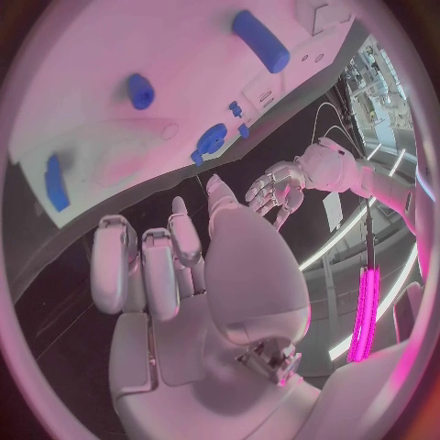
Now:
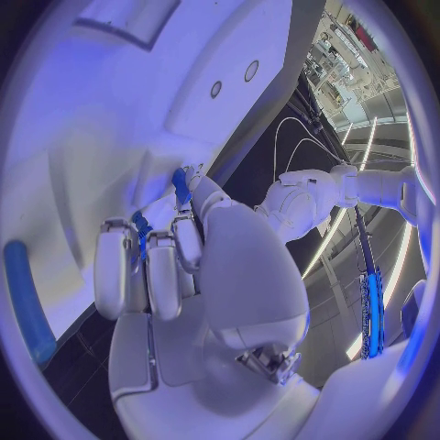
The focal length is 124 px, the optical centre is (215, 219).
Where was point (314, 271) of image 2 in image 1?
[312, 270]
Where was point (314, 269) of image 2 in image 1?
[312, 268]
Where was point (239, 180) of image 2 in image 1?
[271, 145]
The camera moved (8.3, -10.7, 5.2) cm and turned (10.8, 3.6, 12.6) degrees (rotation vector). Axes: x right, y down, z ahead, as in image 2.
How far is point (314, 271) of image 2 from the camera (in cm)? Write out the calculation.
In image 1: (312, 270)
Lens distortion: too large to triangulate
Depth ~ 245.8 cm
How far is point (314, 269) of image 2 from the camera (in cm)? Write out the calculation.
In image 1: (312, 268)
Lens distortion: too large to triangulate
Depth ~ 247.0 cm
